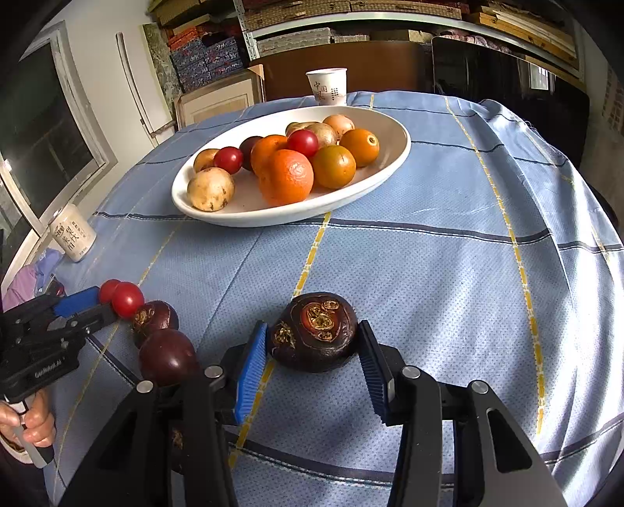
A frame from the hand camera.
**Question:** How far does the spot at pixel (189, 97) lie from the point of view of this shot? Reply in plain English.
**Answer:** The image puts the spot at pixel (189, 97) at a depth of 107.4 centimetres.

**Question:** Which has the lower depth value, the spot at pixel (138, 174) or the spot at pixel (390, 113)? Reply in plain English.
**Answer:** In the depth comparison of the spot at pixel (138, 174) and the spot at pixel (390, 113), the closer one is the spot at pixel (390, 113).

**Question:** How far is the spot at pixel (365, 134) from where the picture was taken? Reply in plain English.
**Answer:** From the lens, the spot at pixel (365, 134) is about 18.7 centimetres away.

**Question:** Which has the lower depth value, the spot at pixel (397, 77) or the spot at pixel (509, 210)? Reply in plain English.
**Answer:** Looking at the spot at pixel (397, 77) and the spot at pixel (509, 210), the camera sits closer to the spot at pixel (509, 210).

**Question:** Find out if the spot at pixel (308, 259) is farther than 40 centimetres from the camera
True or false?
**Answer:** false

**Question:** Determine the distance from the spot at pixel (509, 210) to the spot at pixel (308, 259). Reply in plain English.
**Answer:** The distance of the spot at pixel (509, 210) from the spot at pixel (308, 259) is about 18.8 centimetres.

